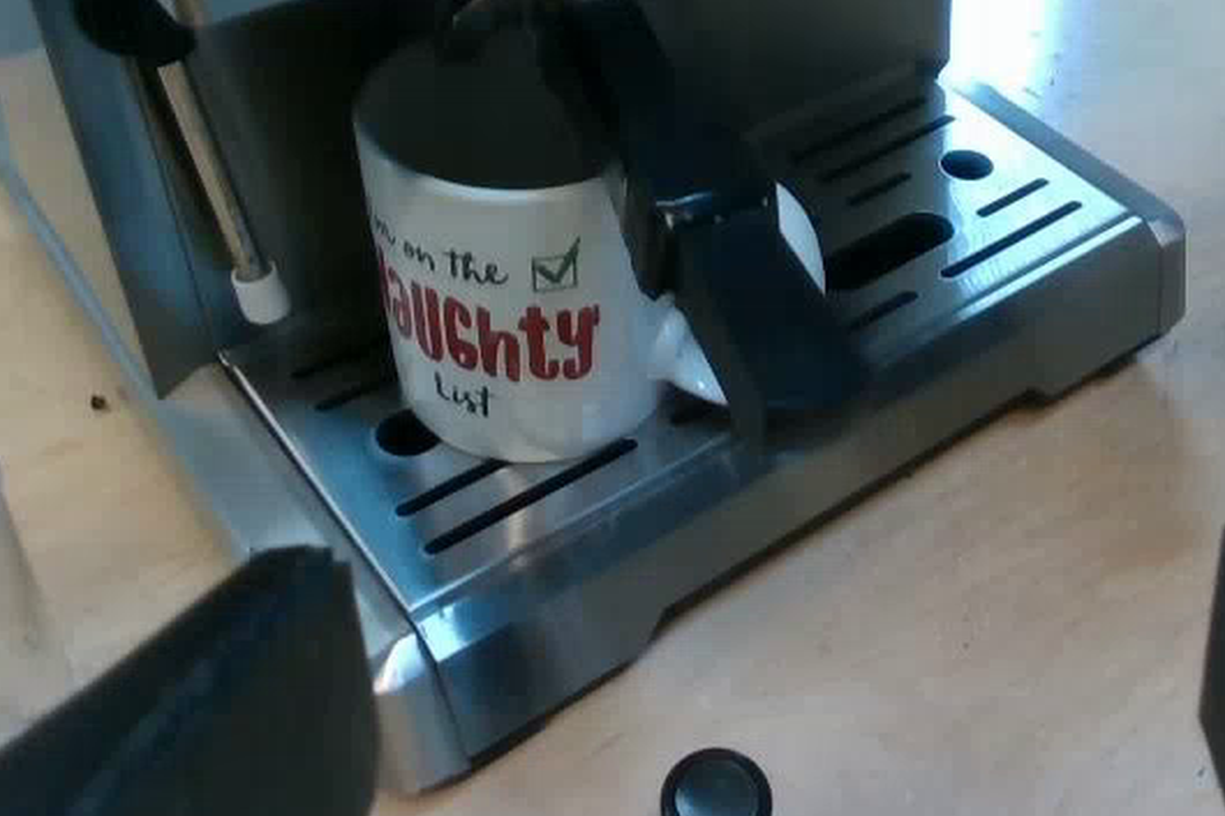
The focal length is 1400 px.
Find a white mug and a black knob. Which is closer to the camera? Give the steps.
White mug: at (488, 313), depth ~ 34.6 cm
Black knob: at (715, 798), depth ~ 30.4 cm
Compare the depths: 30.4 < 34.6
Closer to the camera: black knob
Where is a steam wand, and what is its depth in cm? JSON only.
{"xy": [223, 197], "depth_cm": 36.4}
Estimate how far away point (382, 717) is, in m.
0.343
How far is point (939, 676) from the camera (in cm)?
40.9
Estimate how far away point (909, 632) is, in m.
0.419
